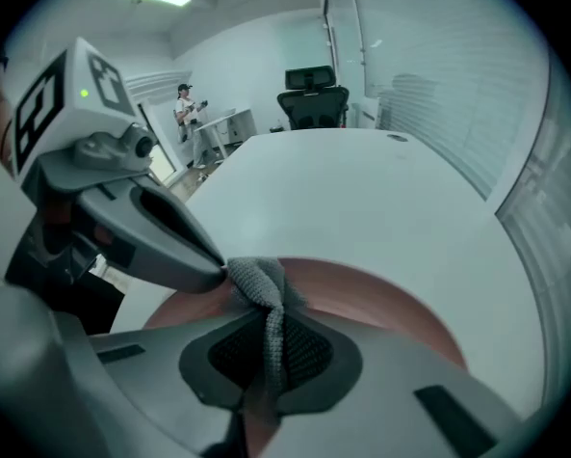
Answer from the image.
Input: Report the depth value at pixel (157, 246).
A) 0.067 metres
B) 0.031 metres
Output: A) 0.067 metres
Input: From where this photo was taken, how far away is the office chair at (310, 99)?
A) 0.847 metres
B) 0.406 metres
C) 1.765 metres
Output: A) 0.847 metres
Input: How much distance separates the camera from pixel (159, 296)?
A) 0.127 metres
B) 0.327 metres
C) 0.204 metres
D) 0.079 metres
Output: A) 0.127 metres
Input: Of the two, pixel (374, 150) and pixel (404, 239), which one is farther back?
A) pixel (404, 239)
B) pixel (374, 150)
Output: B) pixel (374, 150)
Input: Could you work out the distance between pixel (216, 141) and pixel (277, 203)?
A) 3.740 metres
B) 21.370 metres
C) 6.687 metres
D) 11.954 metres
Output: A) 3.740 metres
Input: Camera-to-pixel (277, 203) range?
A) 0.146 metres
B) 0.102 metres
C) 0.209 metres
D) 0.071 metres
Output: C) 0.209 metres
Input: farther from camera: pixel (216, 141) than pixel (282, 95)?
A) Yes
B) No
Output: A) Yes
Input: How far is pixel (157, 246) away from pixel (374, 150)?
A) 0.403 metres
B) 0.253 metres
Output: A) 0.403 metres
